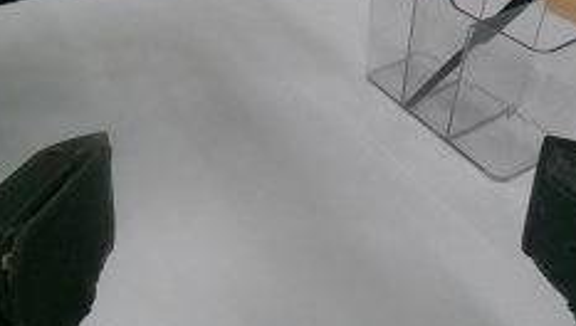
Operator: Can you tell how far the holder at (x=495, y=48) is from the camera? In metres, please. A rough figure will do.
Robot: 0.26 metres.
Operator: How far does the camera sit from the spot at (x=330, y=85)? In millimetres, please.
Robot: 378 millimetres.
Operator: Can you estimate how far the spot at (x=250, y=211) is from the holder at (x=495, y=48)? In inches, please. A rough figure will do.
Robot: 6 inches.
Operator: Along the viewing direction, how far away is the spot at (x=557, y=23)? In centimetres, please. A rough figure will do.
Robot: 29 centimetres.
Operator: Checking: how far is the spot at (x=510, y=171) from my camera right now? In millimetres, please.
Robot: 300 millimetres.
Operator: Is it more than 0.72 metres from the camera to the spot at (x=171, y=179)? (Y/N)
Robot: N.
